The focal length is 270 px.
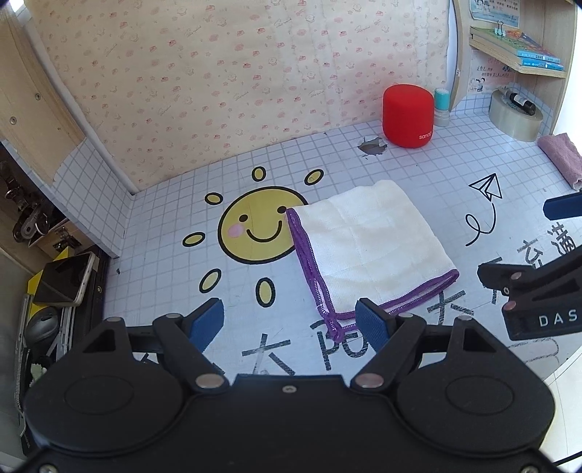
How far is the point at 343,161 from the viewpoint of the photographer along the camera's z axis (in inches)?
14.56

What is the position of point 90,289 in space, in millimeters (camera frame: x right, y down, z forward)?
(-266, 68, 287)

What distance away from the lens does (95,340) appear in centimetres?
7.0

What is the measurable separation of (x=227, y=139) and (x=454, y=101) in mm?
401

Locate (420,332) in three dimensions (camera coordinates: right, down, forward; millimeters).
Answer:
(46, 33, 83)

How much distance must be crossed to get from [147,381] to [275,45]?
0.371m

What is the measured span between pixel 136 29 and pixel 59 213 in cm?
28.1

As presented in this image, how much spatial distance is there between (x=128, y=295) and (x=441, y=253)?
0.376m

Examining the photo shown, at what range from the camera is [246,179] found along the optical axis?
386mm

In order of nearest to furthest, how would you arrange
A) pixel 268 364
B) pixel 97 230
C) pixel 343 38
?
pixel 268 364
pixel 343 38
pixel 97 230

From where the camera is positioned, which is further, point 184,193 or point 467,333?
point 184,193

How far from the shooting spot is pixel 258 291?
0.279 meters

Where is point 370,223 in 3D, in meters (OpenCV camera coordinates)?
(0.088, -0.016, 0.283)

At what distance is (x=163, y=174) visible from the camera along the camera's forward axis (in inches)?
16.72

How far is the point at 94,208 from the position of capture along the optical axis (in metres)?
0.317

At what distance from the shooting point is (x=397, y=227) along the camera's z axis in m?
0.273

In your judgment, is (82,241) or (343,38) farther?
(82,241)

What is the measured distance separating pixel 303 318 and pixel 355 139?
0.928ft

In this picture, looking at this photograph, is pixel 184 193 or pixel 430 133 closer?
pixel 430 133

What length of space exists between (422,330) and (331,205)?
8.93 inches

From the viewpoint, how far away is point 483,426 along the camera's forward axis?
3.5cm

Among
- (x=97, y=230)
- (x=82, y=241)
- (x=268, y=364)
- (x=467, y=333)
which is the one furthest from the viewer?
(x=82, y=241)

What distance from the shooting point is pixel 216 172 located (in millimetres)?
412
